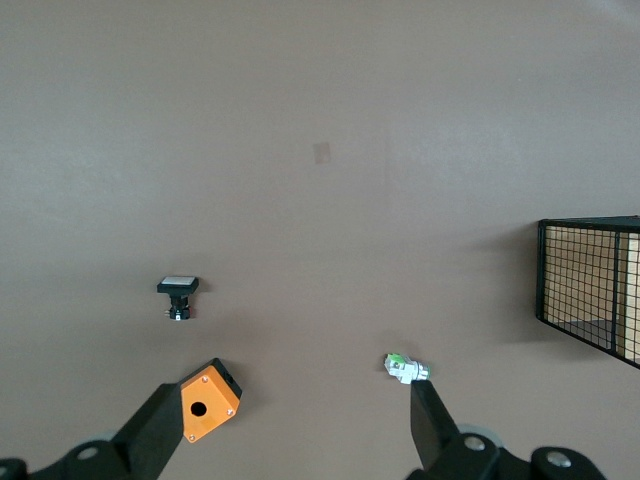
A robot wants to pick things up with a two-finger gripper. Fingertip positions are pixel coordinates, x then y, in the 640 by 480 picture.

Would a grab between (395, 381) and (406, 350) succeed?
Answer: Yes

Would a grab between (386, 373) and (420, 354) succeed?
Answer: Yes

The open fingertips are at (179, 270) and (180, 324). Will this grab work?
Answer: Yes

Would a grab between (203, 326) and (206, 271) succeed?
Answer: No

